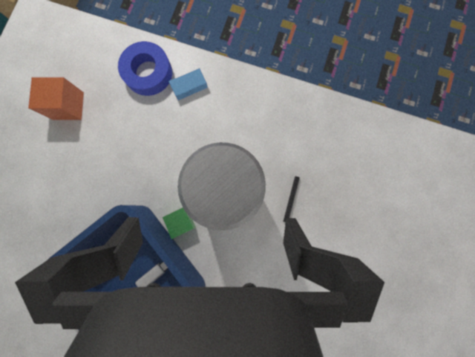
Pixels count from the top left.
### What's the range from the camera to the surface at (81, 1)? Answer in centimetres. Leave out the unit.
122.1

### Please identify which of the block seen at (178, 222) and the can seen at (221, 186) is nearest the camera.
can

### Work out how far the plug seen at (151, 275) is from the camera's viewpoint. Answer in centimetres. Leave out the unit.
28.4

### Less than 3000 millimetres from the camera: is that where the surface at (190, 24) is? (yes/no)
Yes.

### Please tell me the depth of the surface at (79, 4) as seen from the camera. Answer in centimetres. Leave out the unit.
121.9

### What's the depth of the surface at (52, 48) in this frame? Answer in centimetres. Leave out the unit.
33.3

